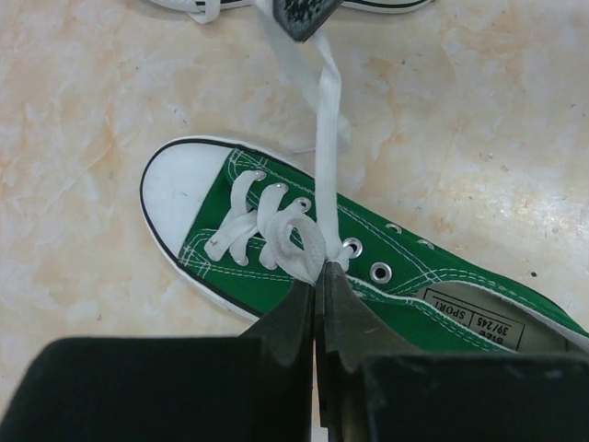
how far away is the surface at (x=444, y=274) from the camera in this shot Somewhere near 0.162m.
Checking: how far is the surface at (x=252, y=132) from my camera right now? The surface at (x=252, y=132) sits about 0.276m away.
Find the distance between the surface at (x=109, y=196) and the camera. Estimated at 0.295m.
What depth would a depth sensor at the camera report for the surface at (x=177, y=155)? 0.238m.
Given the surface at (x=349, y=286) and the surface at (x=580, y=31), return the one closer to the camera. The surface at (x=349, y=286) is closer.
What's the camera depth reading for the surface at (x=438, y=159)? 0.238m from the camera.
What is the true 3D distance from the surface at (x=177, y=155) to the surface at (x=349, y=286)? Estimated: 0.156m.
